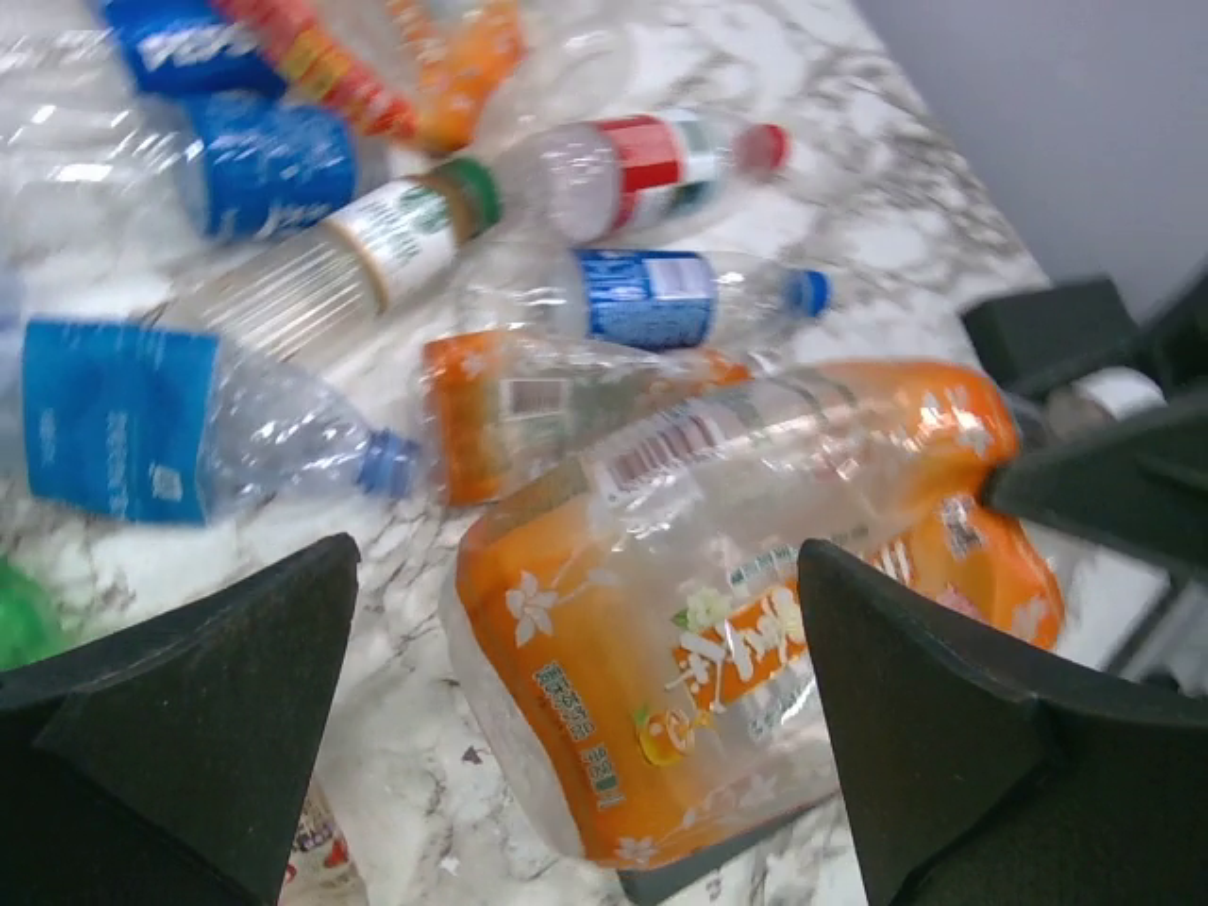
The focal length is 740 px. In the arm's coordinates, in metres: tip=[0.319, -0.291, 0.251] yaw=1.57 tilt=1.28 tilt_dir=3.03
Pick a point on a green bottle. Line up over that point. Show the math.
Green bottle: at (31, 637)
Going straight down, the gripper lands at: (538, 586)
Offset right in the picture ≈ -0.158 m
Offset up in the picture ≈ 0.007 m, ignoring height (the point only appears below the landing spot because of the viewpoint)
Picture right, in the arm's axes = (cos(yaw), sin(yaw)) = (cos(1.57), sin(1.57)) = (0.001, 1.000)
Picture up, in the arm's axes = (-sin(yaw), cos(yaw)) = (-1.000, 0.001)
Move = offset right × picture right + offset up × picture up = -0.158 × (0.001, 1.000) + 0.007 × (-1.000, 0.001) = (-0.007, -0.158) m
New position = tip + move = (0.319, -0.291) + (-0.007, -0.158) = (0.312, -0.449) m
Distance to move = √((-0.007)² + (-0.158)²) = 0.158 m
Already lined up (within 0.02 m)? 0.158 ≥ 0.02, so no
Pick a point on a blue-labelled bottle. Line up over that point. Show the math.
Blue-labelled bottle: at (631, 297)
Going straight down, the gripper lands at: (538, 586)
Offset right in the picture ≈ 0.080 m
Offset up in the picture ≈ 0.187 m
Picture right, in the arm's axes = (cos(yaw), sin(yaw)) = (cos(1.57), sin(1.57)) = (0.001, 1.000)
Picture up, in the arm's axes = (-sin(yaw), cos(yaw)) = (-1.000, 0.001)
Move = offset right × picture right + offset up × picture up = 0.080 × (0.001, 1.000) + 0.187 × (-1.000, 0.001) = (-0.187, 0.080) m
New position = tip + move = (0.319, -0.291) + (-0.187, 0.080) = (0.132, -0.211) m
Distance to move = √((-0.187)² + 0.080²) = 0.203 m
Already lined up (within 0.02 m)? 0.203 ≥ 0.02, so no
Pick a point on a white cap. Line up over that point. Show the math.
White cap: at (1122, 391)
Going straight down, the gripper lands at: (538, 586)
Offset right in the picture ≈ 0.158 m
Offset up in the picture ≈ 0.058 m
Picture right, in the arm's axes = (cos(yaw), sin(yaw)) = (cos(1.57), sin(1.57)) = (0.001, 1.000)
Picture up, in the arm's axes = (-sin(yaw), cos(yaw)) = (-1.000, 0.001)
Move = offset right × picture right + offset up × picture up = 0.158 × (0.001, 1.000) + 0.058 × (-1.000, 0.001) = (-0.058, 0.158) m
New position = tip + move = (0.319, -0.291) + (-0.058, 0.158) = (0.261, -0.133) m
Distance to move = √((-0.058)² + 0.158²) = 0.168 m
Already lined up (within 0.02 m)? 0.168 ≥ 0.02, so no
